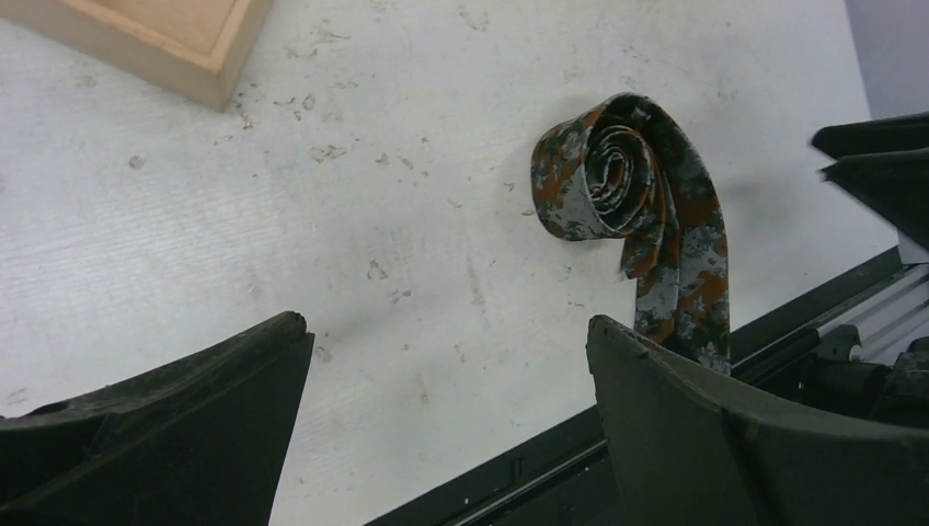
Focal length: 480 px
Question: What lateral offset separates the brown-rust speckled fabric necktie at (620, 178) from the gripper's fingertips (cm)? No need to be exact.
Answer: I'd say 12 cm to the right.

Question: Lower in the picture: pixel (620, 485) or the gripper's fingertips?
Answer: In the picture, pixel (620, 485) appears lower than the gripper's fingertips.

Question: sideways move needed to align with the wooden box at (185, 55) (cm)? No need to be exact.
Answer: Just about 12 cm to the left.

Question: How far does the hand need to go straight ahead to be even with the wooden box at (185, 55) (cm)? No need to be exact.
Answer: Close to 13 cm.

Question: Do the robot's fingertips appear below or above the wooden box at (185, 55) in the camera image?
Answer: The robot's fingertips appear below the wooden box at (185, 55) in the camera image.

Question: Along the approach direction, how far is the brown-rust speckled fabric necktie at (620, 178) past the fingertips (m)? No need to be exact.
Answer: 0.19 m more.

